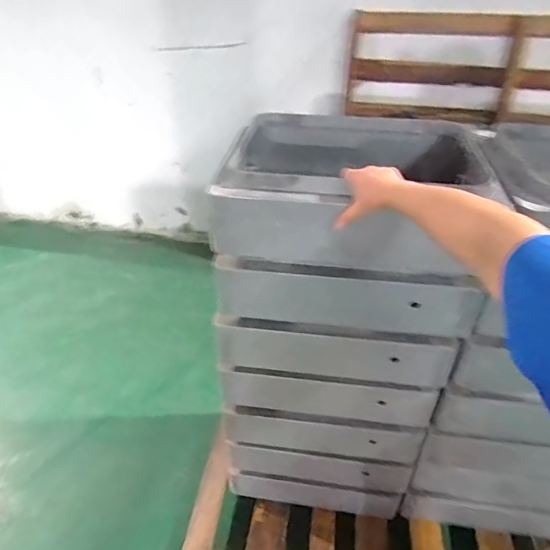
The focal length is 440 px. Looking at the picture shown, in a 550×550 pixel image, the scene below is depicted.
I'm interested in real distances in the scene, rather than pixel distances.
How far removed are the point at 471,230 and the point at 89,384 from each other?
1550mm

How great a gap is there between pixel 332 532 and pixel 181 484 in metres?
0.476

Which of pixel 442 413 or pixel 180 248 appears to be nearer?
pixel 442 413

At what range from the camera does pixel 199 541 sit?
112.9 centimetres

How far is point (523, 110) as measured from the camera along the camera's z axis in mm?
1721

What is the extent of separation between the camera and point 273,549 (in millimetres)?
1103

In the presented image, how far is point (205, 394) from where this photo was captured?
1.598 m

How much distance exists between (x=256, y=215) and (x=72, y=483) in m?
1.159

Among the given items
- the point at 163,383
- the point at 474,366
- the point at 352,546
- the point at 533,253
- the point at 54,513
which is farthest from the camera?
the point at 163,383

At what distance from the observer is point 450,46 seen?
1.583 metres

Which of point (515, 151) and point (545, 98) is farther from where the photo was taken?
point (545, 98)

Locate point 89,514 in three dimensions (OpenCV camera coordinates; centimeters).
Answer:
(-53.8, 69.4, 129.1)

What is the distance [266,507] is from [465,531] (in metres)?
0.515

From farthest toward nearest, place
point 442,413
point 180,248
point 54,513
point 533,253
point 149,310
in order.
point 180,248 > point 149,310 > point 54,513 > point 442,413 > point 533,253

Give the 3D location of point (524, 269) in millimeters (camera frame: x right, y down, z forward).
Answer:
(209, -4, 374)

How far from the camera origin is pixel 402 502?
1126 mm

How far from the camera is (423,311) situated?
0.749 m

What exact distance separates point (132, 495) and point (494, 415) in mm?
1040

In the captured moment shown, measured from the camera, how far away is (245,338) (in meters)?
0.850

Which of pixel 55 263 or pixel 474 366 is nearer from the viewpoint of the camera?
pixel 474 366

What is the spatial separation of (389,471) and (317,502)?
0.789 ft

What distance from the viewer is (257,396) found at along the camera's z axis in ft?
3.172

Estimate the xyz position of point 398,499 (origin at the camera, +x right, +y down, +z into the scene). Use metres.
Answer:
(0.308, 0.560, 1.111)
